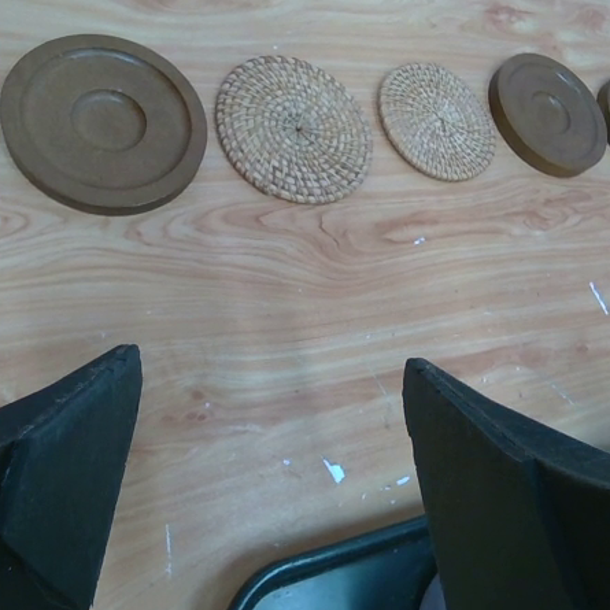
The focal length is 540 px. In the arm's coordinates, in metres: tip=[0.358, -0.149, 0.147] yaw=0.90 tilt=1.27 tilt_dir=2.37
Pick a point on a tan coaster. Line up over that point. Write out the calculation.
Tan coaster: at (294, 132)
Where the gripper would land: (186, 428)
Error right in the image ≈ 0.050 m
Error up in the image ≈ 0.186 m
Image right, in the arm's axes = (cos(yaw), sin(yaw)) = (cos(0.90), sin(0.90)) = (0.622, 0.783)
Image up, in the arm's axes = (-sin(yaw), cos(yaw)) = (-0.783, 0.622)
Move = error right * image right + error up * image up = 0.050 * (0.622, 0.783) + 0.186 * (-0.783, 0.622) = (-0.115, 0.155) m
Goal = tip + move = (0.358, -0.149) + (-0.115, 0.155) = (0.243, 0.006) m
Length of the move = sqrt((-0.115)^2 + 0.155^2) = 0.193 m
Lined up before moving (within 0.02 m)? 0.193 >= 0.02, so no
